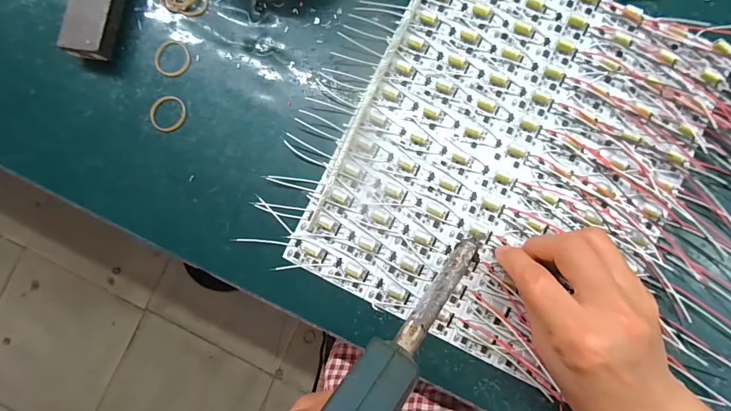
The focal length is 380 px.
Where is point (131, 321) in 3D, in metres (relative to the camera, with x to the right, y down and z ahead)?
(-0.629, 0.312, 1.019)

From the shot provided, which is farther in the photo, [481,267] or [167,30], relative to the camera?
[167,30]

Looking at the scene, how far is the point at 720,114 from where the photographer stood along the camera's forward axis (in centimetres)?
27.7

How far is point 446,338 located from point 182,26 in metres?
0.328

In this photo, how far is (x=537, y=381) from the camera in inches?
10.47

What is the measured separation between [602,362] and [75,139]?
40.0 centimetres

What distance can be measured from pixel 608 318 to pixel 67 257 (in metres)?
1.248

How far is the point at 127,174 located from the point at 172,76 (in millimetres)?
87

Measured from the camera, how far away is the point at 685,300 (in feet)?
0.875

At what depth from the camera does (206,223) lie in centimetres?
29.5

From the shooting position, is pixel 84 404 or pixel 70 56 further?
pixel 84 404

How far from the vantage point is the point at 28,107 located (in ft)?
1.017

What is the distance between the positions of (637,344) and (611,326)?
0.053ft

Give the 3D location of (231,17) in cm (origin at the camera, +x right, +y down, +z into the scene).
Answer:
(-11.1, -15.6, 31.1)

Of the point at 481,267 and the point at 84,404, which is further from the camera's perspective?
the point at 84,404

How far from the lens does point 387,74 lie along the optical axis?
0.966ft

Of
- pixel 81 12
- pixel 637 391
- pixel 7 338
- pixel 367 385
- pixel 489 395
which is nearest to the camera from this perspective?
pixel 367 385

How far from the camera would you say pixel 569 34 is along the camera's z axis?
11.43 inches

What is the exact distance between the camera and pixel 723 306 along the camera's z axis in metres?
0.267

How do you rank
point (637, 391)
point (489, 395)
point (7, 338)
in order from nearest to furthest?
1. point (637, 391)
2. point (489, 395)
3. point (7, 338)

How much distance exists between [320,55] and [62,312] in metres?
1.119

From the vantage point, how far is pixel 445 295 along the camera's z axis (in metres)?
0.206

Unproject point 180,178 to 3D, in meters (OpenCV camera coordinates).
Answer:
(-0.146, -0.021, 0.299)
